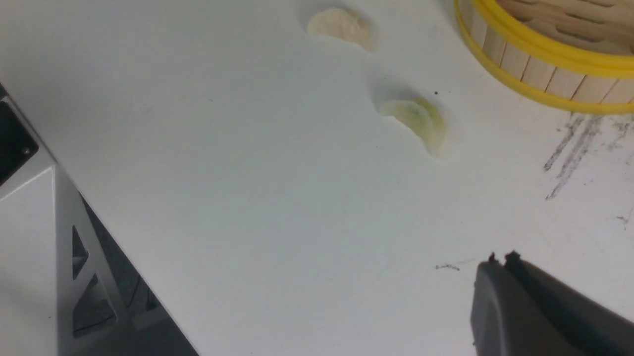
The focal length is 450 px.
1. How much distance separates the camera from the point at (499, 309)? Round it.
Around 9 cm.
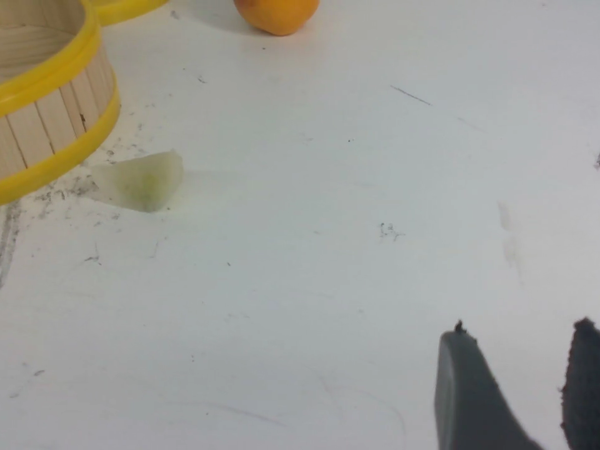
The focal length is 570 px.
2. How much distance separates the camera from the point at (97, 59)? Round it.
Around 38 cm.
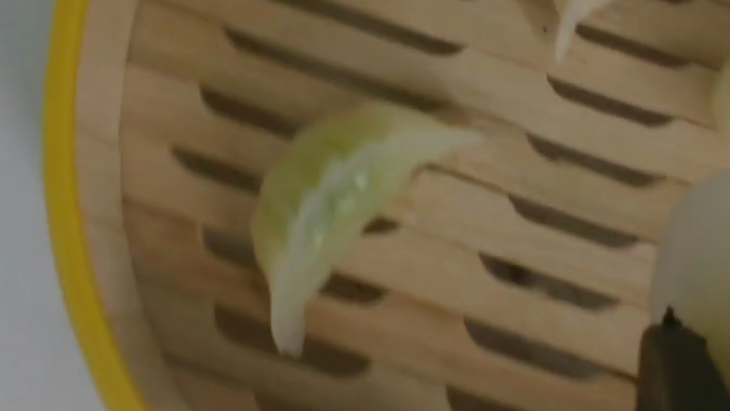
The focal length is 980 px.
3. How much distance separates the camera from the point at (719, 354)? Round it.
Around 11 cm.
